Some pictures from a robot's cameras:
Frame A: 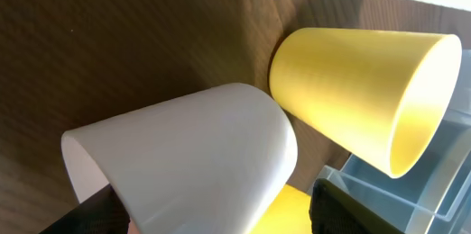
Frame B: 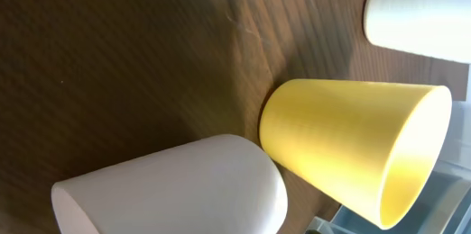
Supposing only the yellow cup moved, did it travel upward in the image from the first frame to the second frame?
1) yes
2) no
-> 2
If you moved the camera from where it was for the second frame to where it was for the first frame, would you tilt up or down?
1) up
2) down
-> 2
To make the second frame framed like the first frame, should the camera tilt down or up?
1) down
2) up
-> 1
